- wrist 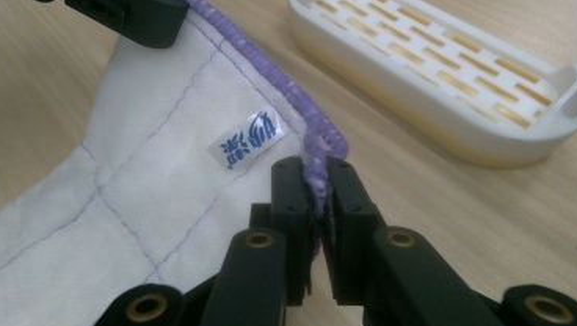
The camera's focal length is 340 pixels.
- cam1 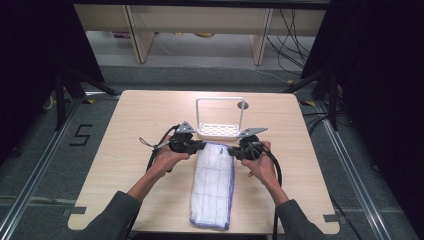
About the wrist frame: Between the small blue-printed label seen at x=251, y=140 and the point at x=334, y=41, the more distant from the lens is the point at x=334, y=41.
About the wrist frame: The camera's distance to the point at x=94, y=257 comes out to one hundred fifty-nine millimetres.
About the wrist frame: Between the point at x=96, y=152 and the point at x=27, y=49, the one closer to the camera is the point at x=96, y=152.
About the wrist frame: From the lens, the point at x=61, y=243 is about one hundred sixty-three millimetres away.
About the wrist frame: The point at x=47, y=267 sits one hundred fifty-eight millimetres from the camera.
